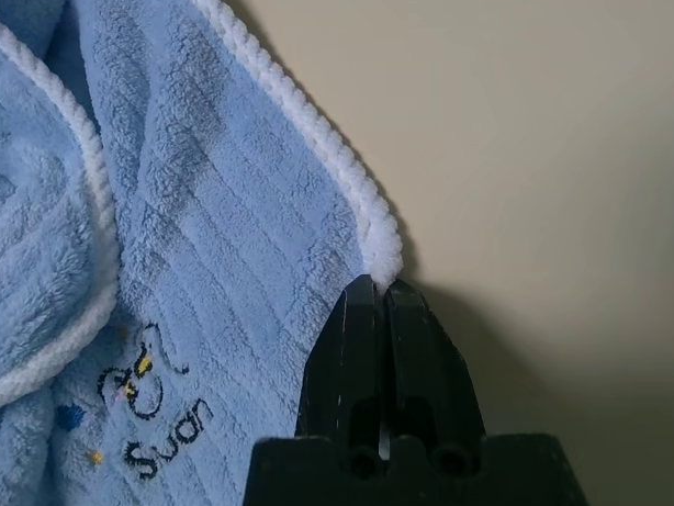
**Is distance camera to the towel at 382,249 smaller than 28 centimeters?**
Yes.

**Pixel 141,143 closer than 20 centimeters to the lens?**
Yes.

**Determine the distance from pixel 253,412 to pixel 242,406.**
Roughly 0.4 centimeters.

